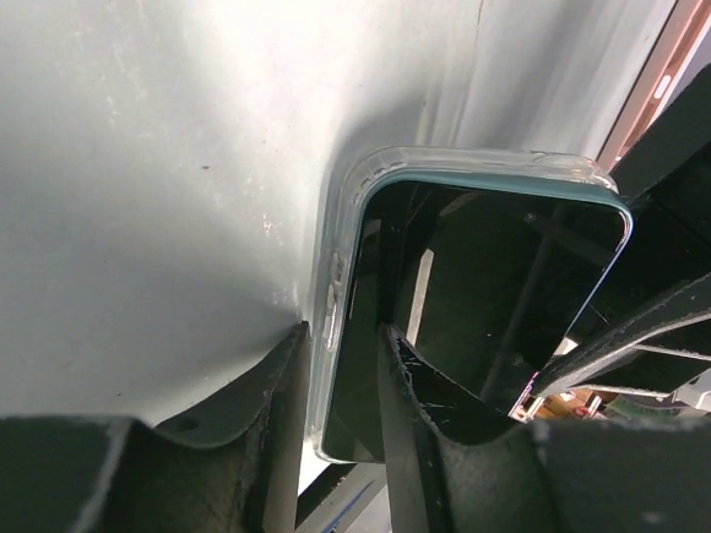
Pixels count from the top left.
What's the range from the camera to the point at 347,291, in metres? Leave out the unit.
0.138
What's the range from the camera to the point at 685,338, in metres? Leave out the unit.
0.178
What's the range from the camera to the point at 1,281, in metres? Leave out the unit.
0.068
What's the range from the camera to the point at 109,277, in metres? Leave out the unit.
0.082
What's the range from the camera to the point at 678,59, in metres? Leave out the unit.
0.388
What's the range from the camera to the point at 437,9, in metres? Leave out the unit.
0.116
